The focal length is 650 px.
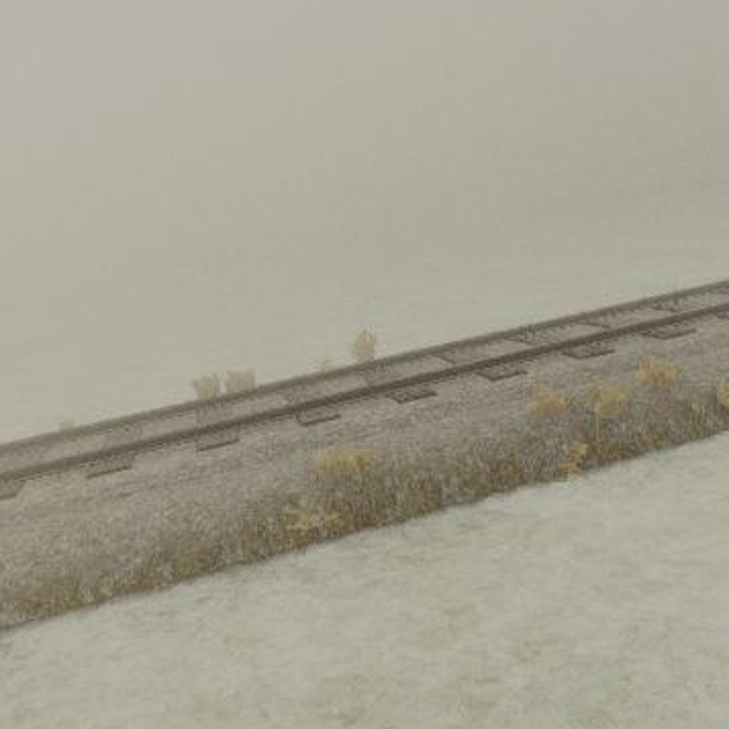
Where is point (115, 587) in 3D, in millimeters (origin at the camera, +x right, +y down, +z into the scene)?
(-2604, 2255, 7000)

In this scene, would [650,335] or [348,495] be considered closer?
[348,495]

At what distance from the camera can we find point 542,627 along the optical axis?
645 cm

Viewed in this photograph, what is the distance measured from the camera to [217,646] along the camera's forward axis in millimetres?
6802

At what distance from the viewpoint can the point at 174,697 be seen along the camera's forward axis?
20.7 feet

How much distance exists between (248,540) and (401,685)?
2189 mm

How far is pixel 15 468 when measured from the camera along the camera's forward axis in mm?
8591

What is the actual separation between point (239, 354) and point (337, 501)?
1573cm

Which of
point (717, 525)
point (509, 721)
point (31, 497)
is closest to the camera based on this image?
point (509, 721)

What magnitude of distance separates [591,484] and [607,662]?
7.37 ft

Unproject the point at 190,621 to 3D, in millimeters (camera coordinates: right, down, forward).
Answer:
(-1789, 2556, 6960)

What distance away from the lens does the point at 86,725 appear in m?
6.12

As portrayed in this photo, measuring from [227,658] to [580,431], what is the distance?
185 inches

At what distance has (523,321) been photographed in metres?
19.9

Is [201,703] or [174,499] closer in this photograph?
[201,703]

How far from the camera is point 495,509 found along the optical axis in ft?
25.7

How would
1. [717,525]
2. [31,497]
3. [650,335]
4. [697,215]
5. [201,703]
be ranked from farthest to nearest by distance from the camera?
[697,215], [650,335], [31,497], [717,525], [201,703]

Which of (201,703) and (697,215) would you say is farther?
(697,215)

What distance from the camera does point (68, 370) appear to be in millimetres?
24179

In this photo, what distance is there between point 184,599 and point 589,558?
4.25 metres
